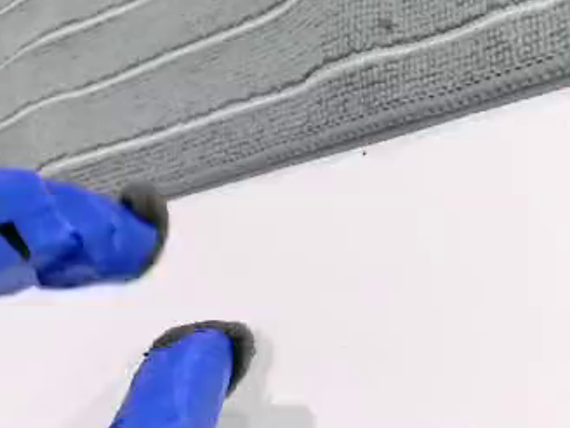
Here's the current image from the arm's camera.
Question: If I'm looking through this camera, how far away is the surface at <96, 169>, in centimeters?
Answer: 20.1 cm

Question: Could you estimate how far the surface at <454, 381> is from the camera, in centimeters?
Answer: 13.2 cm

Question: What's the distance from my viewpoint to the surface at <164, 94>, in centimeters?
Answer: 19.8 cm

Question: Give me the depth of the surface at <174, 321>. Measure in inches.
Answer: 6.8 in

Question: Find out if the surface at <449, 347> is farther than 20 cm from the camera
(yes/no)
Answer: No

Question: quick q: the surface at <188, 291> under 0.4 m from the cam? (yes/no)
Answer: Yes

